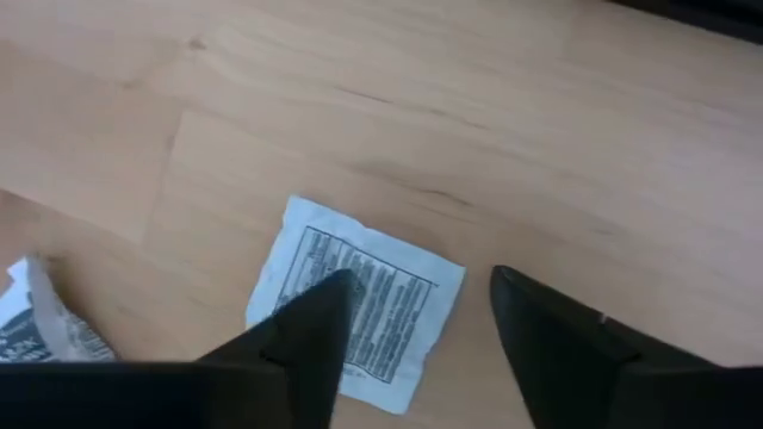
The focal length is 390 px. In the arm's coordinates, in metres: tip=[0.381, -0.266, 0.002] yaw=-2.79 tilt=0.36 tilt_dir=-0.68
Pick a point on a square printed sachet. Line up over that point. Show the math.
Square printed sachet: pixel (357, 292)
Going straight down, the gripper lands at: (421, 282)
Offset right in the image ≈ -0.017 m
Offset up in the image ≈ -0.002 m
Image right, in the arm's axes = (cos(yaw), sin(yaw)) = (cos(-2.79), sin(-2.79)) = (-0.939, -0.344)
Image up, in the arm's axes = (-sin(yaw), cos(yaw)) = (0.344, -0.939)
Move = offset right × image right + offset up × image up = -0.017 × (-0.939, -0.344) + (-0.002) × (0.344, -0.939) = (0.015, 0.008) m
Goal = tip + move = (0.381, -0.266) + (0.015, 0.008) = (0.396, -0.258) m
Distance to move = √(0.015² + 0.008²) = 0.017 m
Lined up already (within 0.02 m)? 0.017 < 0.02, so yes
